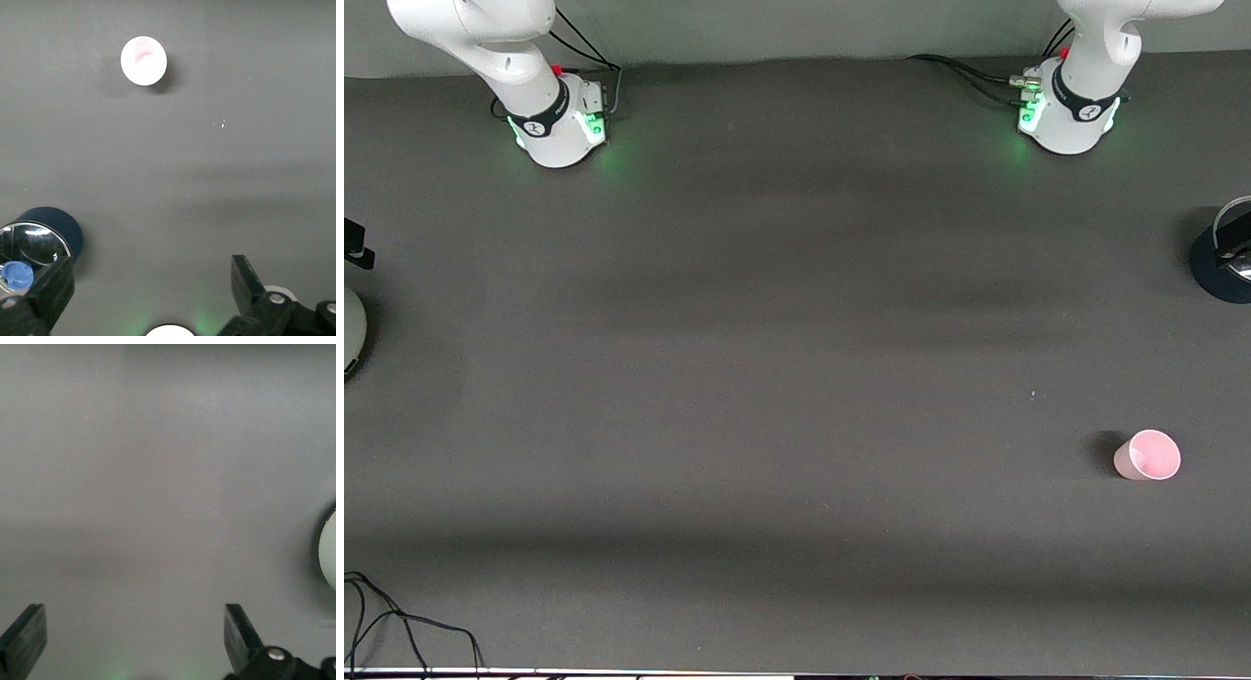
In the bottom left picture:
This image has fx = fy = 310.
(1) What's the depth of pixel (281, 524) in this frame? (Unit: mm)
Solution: I'd estimate 628 millimeters.
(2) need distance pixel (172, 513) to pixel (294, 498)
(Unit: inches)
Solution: The distance is about 9.6 inches.
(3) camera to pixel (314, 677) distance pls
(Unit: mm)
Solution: 103 millimeters or so.
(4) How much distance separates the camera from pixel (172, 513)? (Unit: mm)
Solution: It's 617 millimeters away.
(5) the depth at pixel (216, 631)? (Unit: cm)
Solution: Around 67.7 centimeters.
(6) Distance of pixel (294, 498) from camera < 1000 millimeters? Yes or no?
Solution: Yes.
